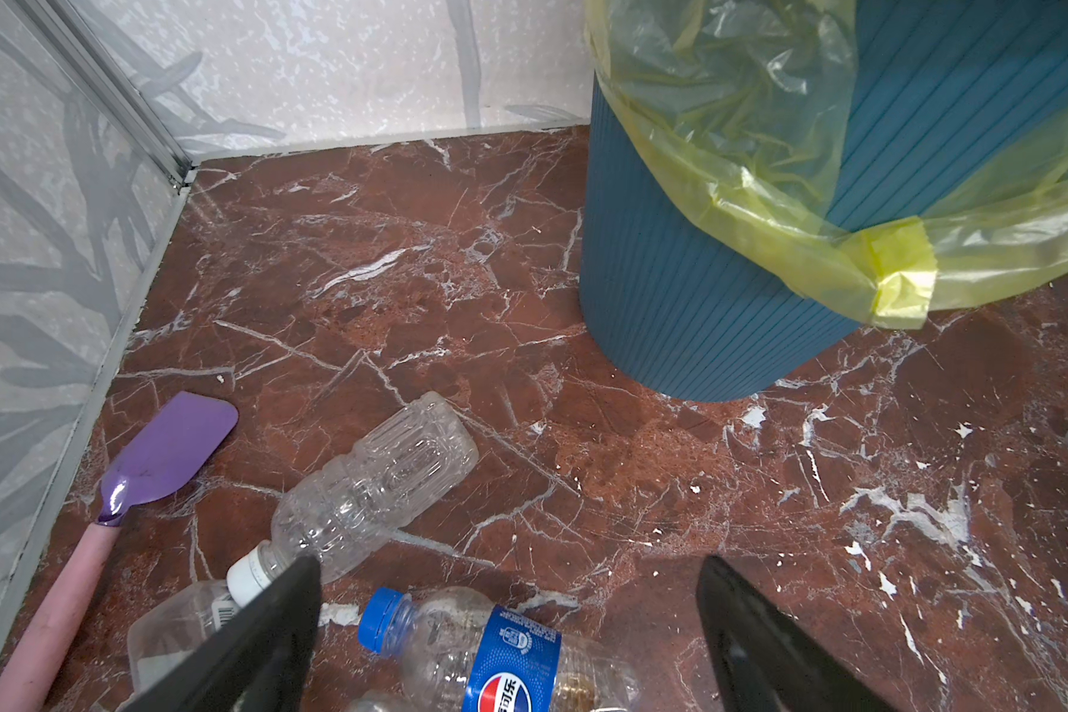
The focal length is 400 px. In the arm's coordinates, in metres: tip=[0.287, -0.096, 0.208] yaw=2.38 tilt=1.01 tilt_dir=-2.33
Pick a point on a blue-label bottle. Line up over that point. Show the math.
Blue-label bottle: at (514, 660)
Spot straight below the gripper: (511, 597)
Gap right in the image: about 0.001 m
Gap up in the image: about -0.028 m
Image right, in the arm's axes = (cos(yaw), sin(yaw)) = (cos(2.38), sin(2.38)) = (-0.724, 0.690)
Image up, in the arm's axes = (-sin(yaw), cos(yaw)) = (-0.690, -0.724)
Move = gap right * image right + gap up * image up = 0.001 * (-0.724, 0.690) + (-0.028) * (-0.690, -0.724) = (0.019, 0.021) m
New position = tip + move = (0.287, -0.096) + (0.019, 0.021) = (0.306, -0.075) m
Length of the move = sqrt(0.019^2 + 0.021^2) = 0.028 m
Lined up already (within 0.02 m)? 0.028 >= 0.02, so no
